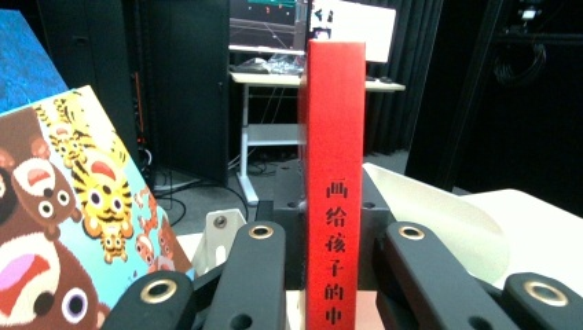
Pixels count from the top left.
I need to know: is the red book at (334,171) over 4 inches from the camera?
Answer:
No.
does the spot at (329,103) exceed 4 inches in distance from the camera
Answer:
No.
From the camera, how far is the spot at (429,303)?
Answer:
It's about 2.0 inches away.
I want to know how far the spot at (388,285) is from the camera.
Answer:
It's 2.9 inches away.
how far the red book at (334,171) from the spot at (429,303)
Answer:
Around 1.2 inches, point to point.
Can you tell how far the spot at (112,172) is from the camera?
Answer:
I'd say 6.0 inches.
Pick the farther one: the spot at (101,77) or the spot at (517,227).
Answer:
The spot at (101,77).
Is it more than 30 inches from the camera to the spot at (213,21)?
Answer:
Yes.
